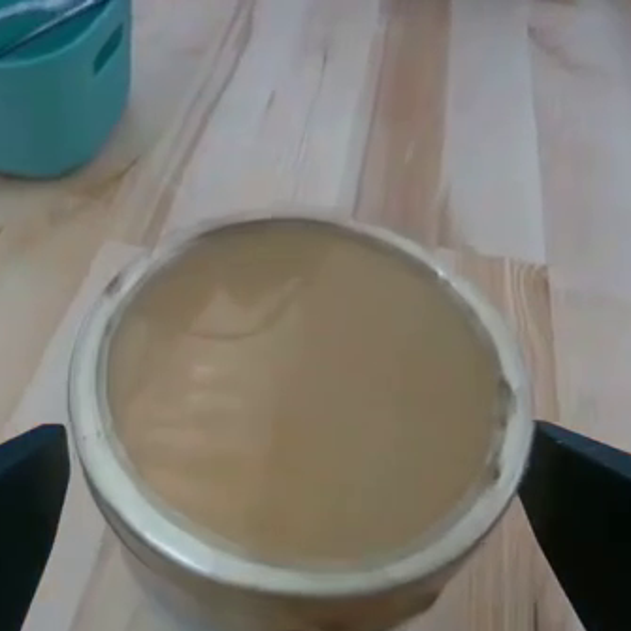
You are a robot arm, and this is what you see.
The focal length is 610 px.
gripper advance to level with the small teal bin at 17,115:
153mm
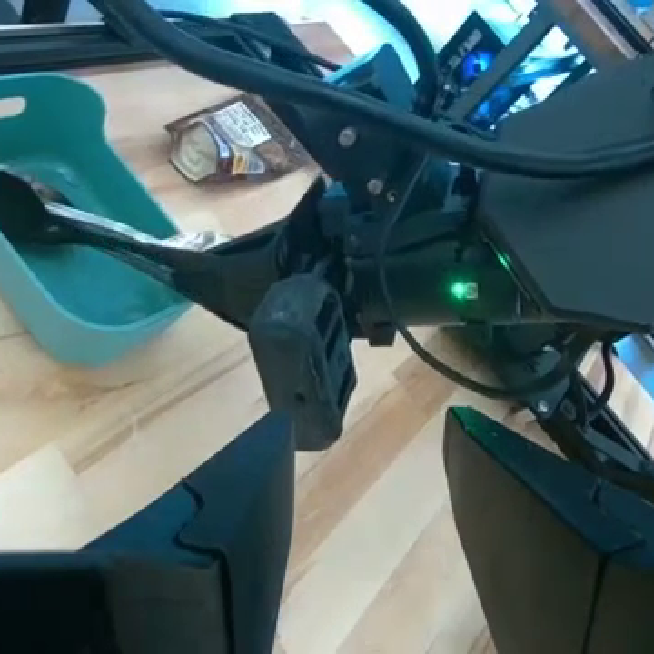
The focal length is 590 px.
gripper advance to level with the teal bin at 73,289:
220mm
